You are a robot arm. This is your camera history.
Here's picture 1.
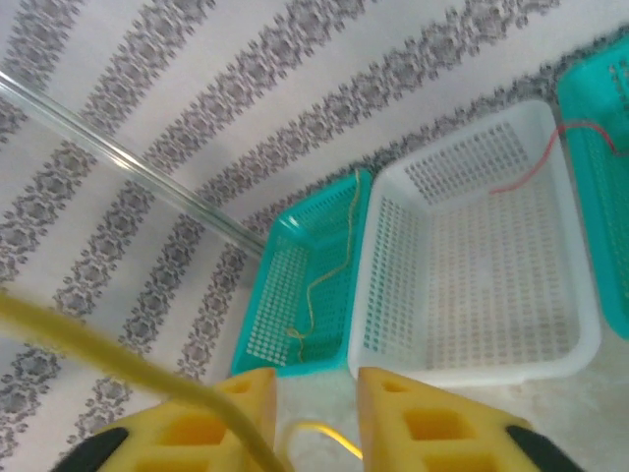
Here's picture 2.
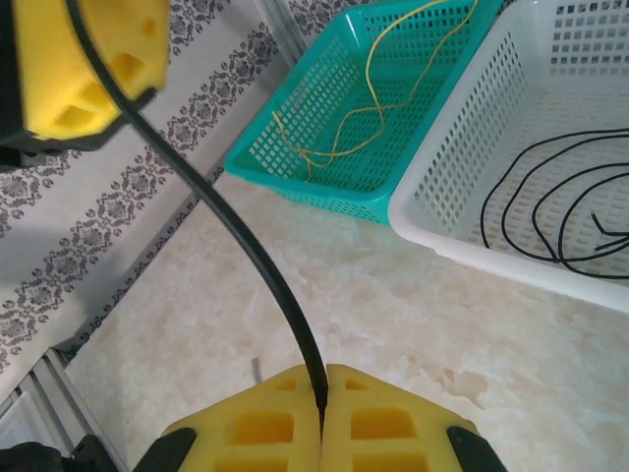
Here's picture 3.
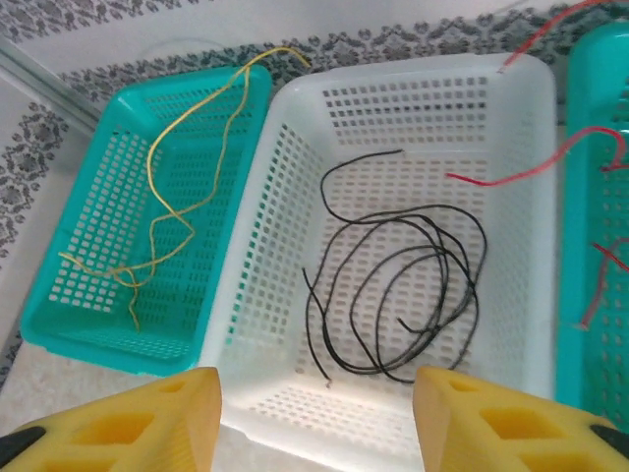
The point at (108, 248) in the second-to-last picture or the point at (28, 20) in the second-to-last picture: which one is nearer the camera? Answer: The point at (28, 20) in the second-to-last picture.
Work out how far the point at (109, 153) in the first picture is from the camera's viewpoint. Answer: ~31.5 inches.
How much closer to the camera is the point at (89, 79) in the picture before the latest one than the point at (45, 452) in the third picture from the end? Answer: 20.5 inches.
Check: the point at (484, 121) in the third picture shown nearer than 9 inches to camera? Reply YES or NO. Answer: NO.
